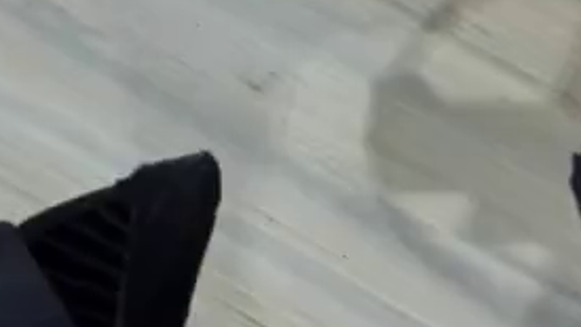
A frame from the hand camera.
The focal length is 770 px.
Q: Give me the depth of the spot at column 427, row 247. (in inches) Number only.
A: 16.7
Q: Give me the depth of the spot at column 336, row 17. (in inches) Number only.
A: 16.0
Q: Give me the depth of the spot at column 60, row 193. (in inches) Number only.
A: 18.8
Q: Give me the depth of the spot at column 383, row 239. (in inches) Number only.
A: 16.9
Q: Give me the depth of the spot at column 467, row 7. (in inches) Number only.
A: 15.2
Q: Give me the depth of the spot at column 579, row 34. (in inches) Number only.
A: 14.7
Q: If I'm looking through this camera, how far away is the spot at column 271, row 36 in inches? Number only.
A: 16.5
